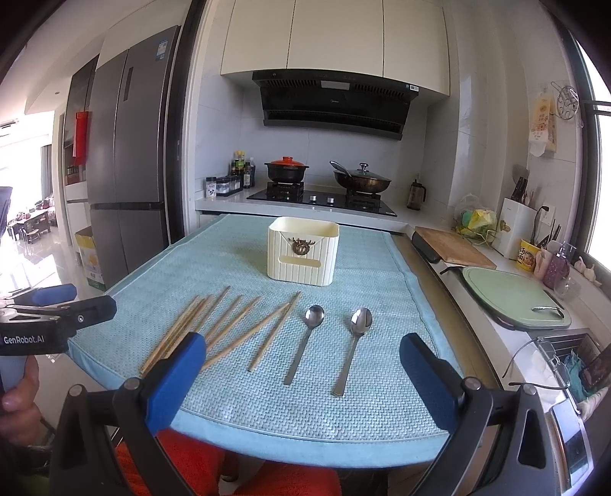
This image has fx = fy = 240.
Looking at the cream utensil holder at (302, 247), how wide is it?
15.7 cm
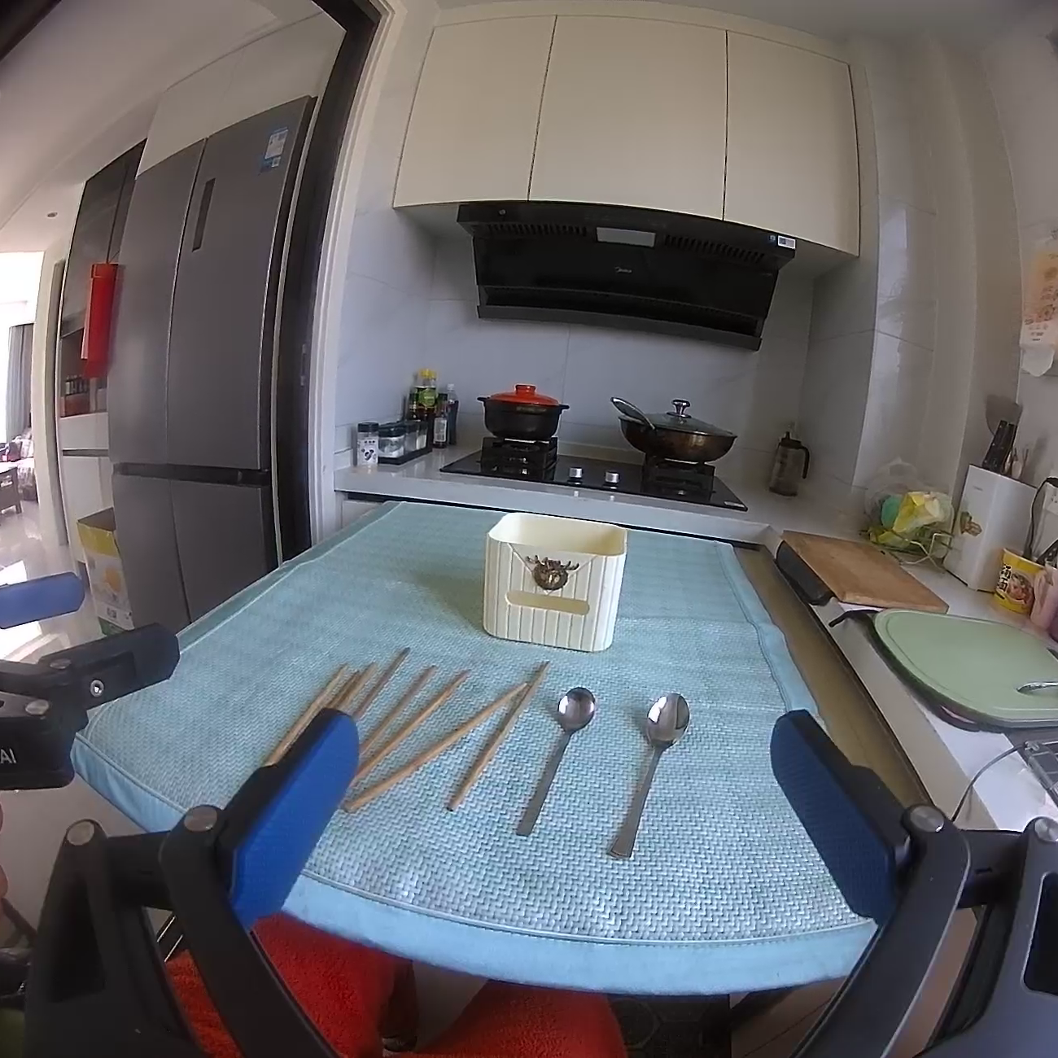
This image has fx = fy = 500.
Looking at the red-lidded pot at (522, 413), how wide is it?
20.7 cm
